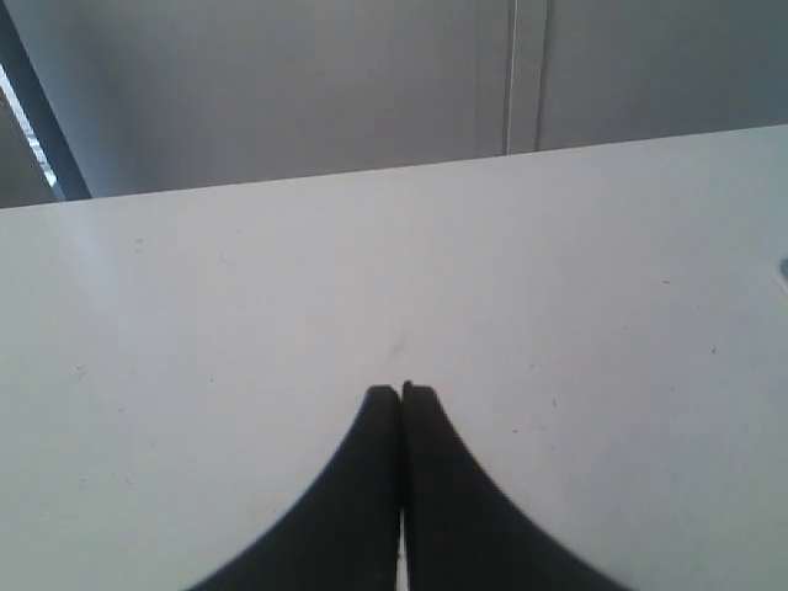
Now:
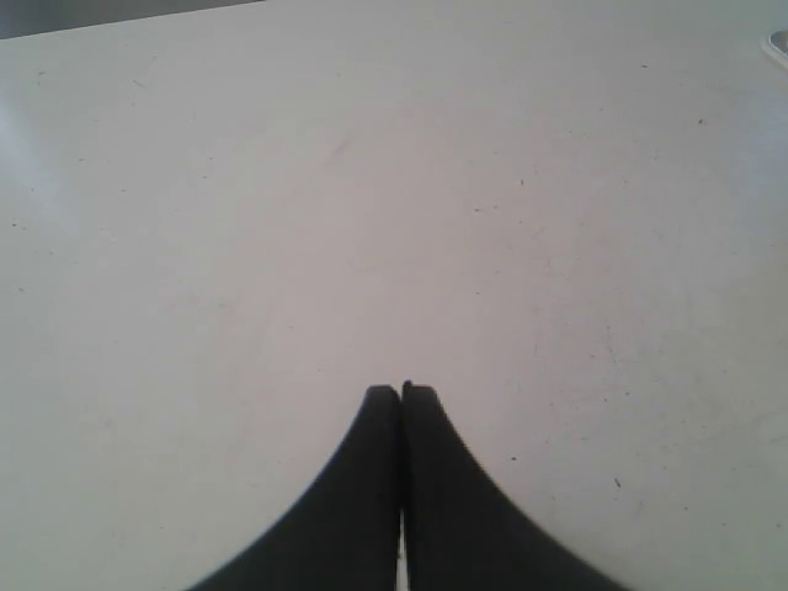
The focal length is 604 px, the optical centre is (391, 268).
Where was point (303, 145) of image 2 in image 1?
[362, 346]
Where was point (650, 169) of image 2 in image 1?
[665, 403]
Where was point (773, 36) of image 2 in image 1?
[782, 265]
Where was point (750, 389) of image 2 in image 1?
out of view
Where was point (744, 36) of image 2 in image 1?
[755, 254]
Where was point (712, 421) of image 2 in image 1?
out of view
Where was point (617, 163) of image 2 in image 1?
[636, 393]
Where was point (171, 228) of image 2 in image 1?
[251, 432]
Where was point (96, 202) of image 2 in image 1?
[188, 398]
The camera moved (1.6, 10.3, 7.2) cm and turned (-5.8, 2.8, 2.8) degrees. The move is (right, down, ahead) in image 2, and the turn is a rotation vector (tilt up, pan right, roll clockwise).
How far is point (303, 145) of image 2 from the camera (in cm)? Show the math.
Same point in image 1: (362, 346)
Lens distortion: small
Without the rotation = (362, 346) rotated by (5.8, -2.8, -2.8) degrees = (335, 287)
Disparity in y = 287 - 145 = 142 px
Pixels from centre = 287 - 268 = 19 px
Depth = (focal length * move down - pixels from centre * move ahead) / disparity = (604 * 10.3 - 19 * 7.2) / 142 = (6221.2 - 136.8) / 142 = 6084.4 / 142 = 42.8 cm
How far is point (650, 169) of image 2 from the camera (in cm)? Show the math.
Same point in image 1: (665, 403)
Lens distortion: small
Without the rotation = (665, 403) rotated by (5.8, -2.8, -2.8) degrees = (631, 326)
Disparity in y = 326 - 169 = 157 px
Pixels from centre = 326 - 268 = 58 px
Depth = (focal length * move down - pixels from centre * move ahead) / disparity = (604 * 10.3 - 58 * 7.2) / 157 = (6221.2 - 417.6) / 157 = 5803.6 / 157 = 37.0 cm
